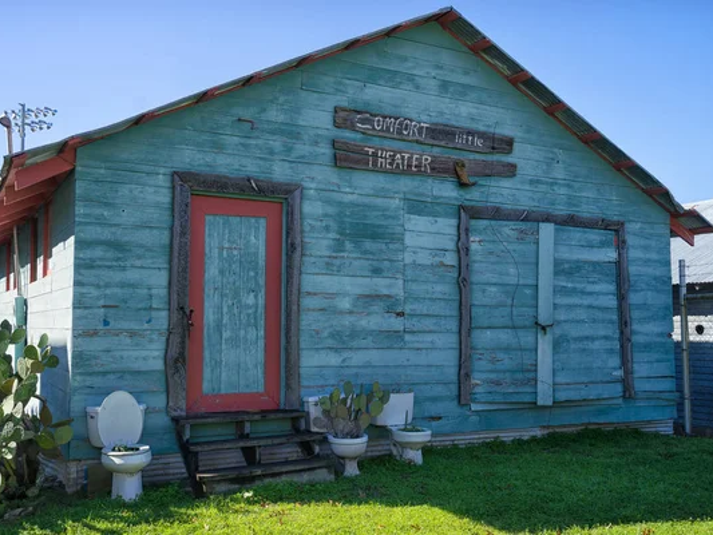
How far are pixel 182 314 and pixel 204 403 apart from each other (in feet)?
3.19

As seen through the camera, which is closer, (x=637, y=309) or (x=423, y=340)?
(x=423, y=340)

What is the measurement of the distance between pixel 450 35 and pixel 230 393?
213 inches

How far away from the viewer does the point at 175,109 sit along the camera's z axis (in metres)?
7.30

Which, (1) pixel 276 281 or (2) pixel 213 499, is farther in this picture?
(1) pixel 276 281

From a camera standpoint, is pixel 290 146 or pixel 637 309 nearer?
pixel 290 146

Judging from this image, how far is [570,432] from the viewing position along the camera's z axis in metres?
9.82

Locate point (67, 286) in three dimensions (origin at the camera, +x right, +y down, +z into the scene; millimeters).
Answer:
(-2915, 196, 7051)

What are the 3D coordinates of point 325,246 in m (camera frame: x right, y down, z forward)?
(-0.36, -0.24, 8.14)

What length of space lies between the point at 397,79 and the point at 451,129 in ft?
3.15

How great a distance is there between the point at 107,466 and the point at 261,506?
143 cm

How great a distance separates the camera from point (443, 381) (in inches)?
347

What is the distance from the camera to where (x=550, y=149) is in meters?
9.97

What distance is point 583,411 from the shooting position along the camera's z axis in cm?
999

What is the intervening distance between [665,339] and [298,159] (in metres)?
6.29

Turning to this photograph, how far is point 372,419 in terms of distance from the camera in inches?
319

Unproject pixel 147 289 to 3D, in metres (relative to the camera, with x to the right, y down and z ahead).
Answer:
(-2.12, 0.22, 7.12)

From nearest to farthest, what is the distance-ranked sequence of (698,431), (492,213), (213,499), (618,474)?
1. (213,499)
2. (618,474)
3. (492,213)
4. (698,431)

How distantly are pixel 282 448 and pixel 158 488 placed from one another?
147 cm

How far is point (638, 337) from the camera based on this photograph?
1042 cm

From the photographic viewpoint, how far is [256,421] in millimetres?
7478

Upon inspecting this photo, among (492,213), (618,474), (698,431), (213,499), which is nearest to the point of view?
(213,499)

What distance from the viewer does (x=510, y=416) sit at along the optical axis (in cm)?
936
